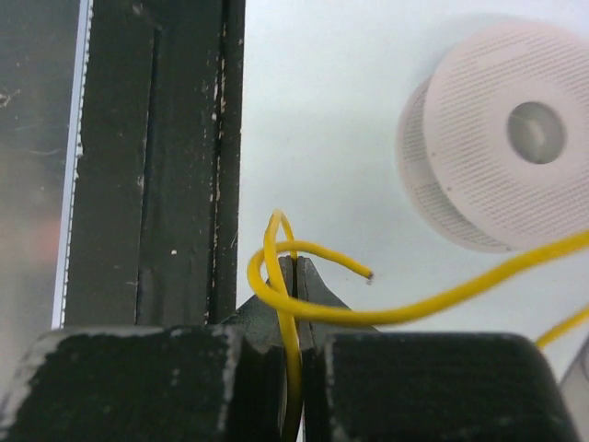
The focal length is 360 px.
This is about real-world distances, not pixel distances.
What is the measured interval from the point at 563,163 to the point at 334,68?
22.0 cm

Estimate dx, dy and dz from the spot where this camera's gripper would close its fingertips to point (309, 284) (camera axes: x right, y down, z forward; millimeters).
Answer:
(5, 2, -40)

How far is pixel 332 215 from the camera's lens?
1.111ft

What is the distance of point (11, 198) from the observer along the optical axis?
1.012 ft

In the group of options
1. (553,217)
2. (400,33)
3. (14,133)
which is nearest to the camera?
(553,217)

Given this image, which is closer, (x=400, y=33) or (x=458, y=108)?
(x=458, y=108)

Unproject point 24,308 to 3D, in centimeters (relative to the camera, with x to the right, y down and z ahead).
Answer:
(-23.1, 7.1, 30.0)

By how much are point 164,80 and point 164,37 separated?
4.3cm

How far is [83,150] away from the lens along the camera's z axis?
31.8 cm

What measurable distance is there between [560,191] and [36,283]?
447 mm

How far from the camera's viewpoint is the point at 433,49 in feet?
1.203

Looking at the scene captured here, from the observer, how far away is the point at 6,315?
29.8cm

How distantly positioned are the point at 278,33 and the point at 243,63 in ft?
0.152

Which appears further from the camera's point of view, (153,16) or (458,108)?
(153,16)

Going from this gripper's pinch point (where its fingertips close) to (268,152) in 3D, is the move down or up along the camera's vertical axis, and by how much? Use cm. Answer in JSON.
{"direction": "up", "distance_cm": 8.4}

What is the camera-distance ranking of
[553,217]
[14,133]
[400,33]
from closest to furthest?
1. [553,217]
2. [14,133]
3. [400,33]

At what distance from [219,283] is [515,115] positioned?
30.3cm

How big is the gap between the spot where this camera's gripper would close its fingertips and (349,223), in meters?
0.197

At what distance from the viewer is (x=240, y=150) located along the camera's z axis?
338 mm

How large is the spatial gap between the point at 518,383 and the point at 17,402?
0.142 ft

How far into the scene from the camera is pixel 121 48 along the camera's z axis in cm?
33.1

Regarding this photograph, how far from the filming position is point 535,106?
306mm

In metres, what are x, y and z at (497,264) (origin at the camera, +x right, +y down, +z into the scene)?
(0.195, 0.041, 0.351)

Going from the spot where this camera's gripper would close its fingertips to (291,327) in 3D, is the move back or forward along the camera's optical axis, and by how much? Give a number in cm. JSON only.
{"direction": "back", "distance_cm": 7.0}

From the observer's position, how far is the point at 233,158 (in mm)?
336

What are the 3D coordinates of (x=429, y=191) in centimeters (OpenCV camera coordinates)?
(12.3, -3.0, 33.7)

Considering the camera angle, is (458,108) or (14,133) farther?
(14,133)
